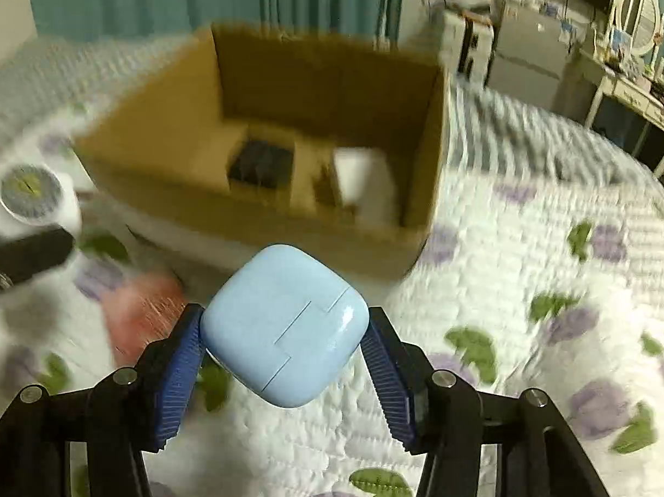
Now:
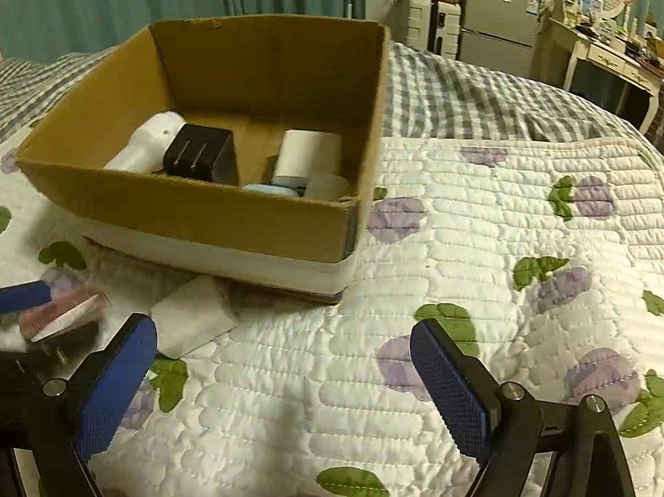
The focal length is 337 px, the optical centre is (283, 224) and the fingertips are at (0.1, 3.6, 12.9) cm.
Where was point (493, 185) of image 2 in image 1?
[521, 222]
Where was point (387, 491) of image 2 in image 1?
[410, 491]
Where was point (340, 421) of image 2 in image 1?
[374, 427]
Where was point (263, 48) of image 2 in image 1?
[325, 69]
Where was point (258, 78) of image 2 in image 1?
[315, 97]
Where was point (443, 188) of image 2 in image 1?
[476, 220]
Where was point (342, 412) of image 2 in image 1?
[376, 419]
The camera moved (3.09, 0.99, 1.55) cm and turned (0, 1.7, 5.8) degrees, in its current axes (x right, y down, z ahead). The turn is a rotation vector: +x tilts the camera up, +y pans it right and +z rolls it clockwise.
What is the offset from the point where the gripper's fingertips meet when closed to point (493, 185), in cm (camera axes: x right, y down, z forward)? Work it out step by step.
Same point in image 1: (521, 222)
Lens distortion: too large to triangulate
Estimated depth ~ 23.9 cm
Right of the camera ~ 17.4 cm
Down from the camera ~ -3.2 cm
Offset = (right, down, depth) - fingertips = (17.4, -3.2, 23.9) - (0.1, 3.6, 12.9) = (17.3, -6.8, 11.0) cm
If I closed now, would that point be between the fingertips? no
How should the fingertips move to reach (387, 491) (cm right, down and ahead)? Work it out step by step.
Same point in image 1: (410, 491)
Lens distortion: too large to triangulate
Estimated depth ~ 12.4 cm
Right of the camera ~ 5.2 cm
Down from the camera ~ 13.5 cm
Offset = (right, down, depth) - fingertips = (5.2, 13.5, 12.4) - (0.1, 3.6, 12.9) = (5.1, 9.9, -0.5) cm
If I closed now, would that point be between the fingertips? no
